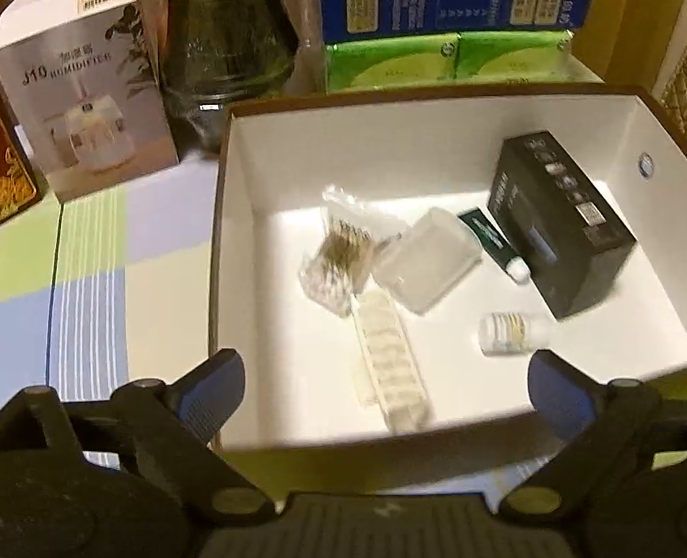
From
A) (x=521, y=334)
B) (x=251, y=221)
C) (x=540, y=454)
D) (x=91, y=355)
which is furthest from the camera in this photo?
(x=251, y=221)

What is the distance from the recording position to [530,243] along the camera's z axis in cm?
36.4

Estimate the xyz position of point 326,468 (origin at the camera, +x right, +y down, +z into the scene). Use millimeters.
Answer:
(-9, 89, 227)

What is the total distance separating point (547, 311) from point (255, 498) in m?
0.340

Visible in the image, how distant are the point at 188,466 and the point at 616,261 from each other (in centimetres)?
32.0

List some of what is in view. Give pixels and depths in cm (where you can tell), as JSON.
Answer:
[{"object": "clear plastic case", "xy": [425, 261]}, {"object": "humidifier carton", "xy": [83, 74], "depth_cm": 35.6}, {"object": "white-lined brown box", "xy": [236, 237]}, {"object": "pale blister strip", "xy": [388, 359], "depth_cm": 33.9}, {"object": "green tube", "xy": [490, 240], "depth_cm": 39.6}, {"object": "box stand stacked dark bowls", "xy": [225, 0], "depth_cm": 35.0}]

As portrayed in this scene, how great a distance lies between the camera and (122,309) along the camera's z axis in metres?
0.377

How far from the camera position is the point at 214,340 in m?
0.232

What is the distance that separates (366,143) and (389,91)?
47 millimetres

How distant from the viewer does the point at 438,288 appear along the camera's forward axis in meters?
0.368

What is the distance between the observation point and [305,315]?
0.373m

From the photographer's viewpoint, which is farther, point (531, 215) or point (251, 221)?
point (251, 221)

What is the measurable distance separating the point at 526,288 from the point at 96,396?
1.103 ft

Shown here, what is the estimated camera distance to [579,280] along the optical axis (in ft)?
1.028

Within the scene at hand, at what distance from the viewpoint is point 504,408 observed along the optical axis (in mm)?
322

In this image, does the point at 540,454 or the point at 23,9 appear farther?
the point at 23,9

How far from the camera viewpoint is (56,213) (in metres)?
0.437

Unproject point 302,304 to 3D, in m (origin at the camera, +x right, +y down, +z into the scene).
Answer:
(-0.031, 0.019, 0.378)
